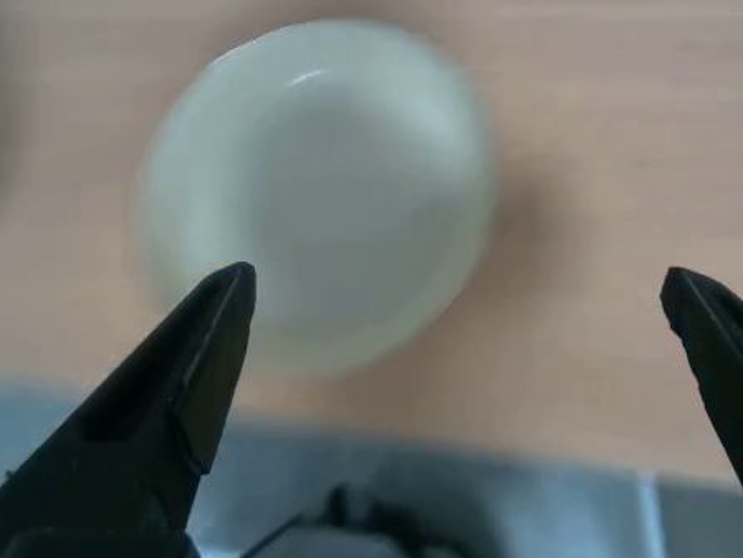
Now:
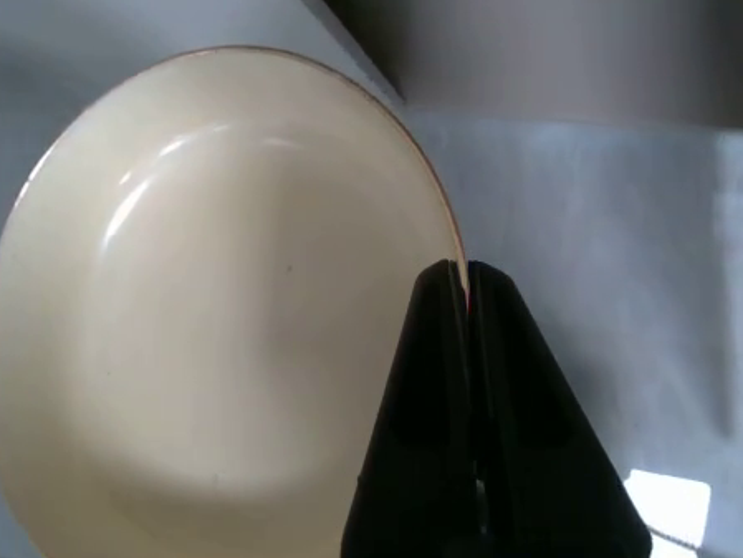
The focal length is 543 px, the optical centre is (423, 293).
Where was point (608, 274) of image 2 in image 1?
[554, 496]
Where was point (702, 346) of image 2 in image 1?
out of view
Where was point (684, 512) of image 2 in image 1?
out of view
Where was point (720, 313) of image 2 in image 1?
[641, 530]
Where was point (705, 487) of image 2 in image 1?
out of view
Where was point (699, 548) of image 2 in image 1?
out of view
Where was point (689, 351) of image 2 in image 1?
out of view
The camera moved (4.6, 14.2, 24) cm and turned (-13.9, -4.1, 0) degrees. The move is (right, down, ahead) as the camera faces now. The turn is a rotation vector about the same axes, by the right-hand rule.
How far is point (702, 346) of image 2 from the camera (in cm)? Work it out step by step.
Match in image 1: out of view, so can't triangulate
Depth by eye ≈ 68.7 cm
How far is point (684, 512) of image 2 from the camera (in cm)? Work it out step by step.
Match in image 1: out of view, so can't triangulate
Depth by eye ≈ 69.4 cm
